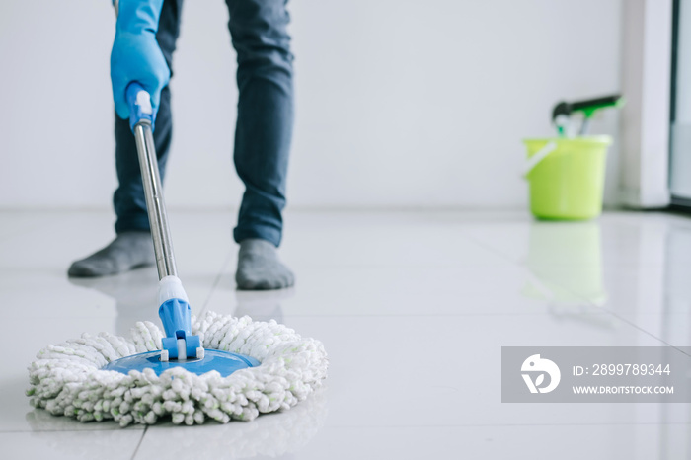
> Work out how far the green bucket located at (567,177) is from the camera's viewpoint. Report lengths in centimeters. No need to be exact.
Approx. 329 cm.
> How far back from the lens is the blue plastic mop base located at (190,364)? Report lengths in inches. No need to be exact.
Approx. 53 in.
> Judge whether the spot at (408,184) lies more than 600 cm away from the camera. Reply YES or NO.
NO.
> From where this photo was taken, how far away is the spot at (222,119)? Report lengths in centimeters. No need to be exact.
Approx. 362 cm.
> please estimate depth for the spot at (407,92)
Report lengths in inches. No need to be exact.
Approx. 146 in.
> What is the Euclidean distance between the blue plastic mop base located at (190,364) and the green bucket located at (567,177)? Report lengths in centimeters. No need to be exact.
Approx. 213 cm.
